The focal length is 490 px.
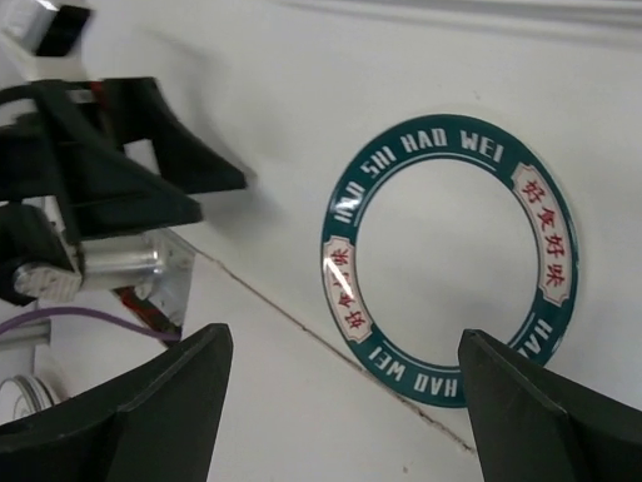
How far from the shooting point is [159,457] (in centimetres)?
9.4

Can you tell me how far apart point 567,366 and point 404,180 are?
0.15m

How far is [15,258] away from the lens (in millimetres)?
443

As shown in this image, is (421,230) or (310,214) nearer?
(421,230)

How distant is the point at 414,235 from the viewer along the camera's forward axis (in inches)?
12.75

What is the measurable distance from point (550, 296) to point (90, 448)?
251mm

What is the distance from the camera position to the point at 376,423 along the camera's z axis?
35.1 centimetres

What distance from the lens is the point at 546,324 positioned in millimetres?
265

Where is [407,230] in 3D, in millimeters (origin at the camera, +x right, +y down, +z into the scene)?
(58, -7, 328)

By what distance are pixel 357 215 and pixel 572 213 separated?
0.15 m

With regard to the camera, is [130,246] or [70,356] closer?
[130,246]

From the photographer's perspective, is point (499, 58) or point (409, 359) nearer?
point (499, 58)

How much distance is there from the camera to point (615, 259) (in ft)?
0.79

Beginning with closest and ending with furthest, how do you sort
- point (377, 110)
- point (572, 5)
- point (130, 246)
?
point (572, 5)
point (377, 110)
point (130, 246)

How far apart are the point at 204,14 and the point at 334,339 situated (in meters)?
0.33

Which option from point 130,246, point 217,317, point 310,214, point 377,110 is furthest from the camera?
point 130,246

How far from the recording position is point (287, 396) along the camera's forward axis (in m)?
0.42

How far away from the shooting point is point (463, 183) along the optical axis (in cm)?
30.0

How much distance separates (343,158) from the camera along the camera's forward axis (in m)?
0.37

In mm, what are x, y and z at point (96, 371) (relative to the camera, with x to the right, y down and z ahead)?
(-318, 185, 706)

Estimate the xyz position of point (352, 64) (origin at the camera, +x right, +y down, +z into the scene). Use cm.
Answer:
(2.3, -12.6, 35.7)

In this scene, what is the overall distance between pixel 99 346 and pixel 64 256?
269mm

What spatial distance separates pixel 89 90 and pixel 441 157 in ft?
0.86
